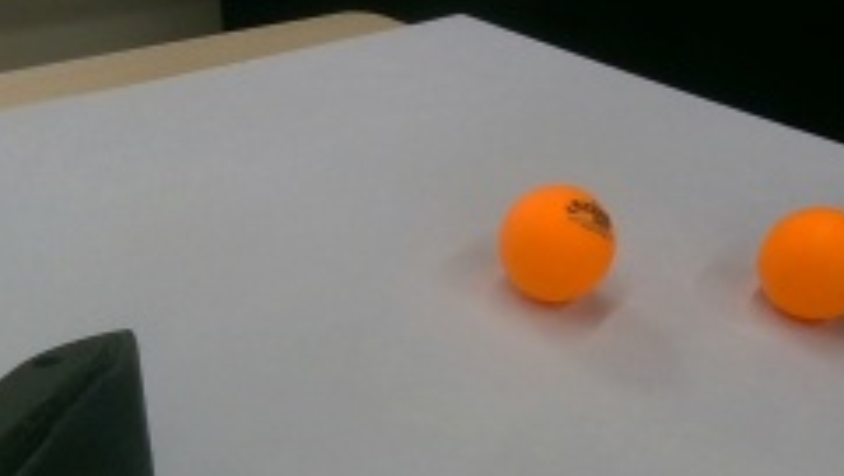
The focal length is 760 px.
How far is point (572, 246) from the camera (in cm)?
24.5
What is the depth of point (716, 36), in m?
0.849
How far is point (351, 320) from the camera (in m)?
0.249
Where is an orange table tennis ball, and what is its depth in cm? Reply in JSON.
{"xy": [555, 225], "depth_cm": 24.6}
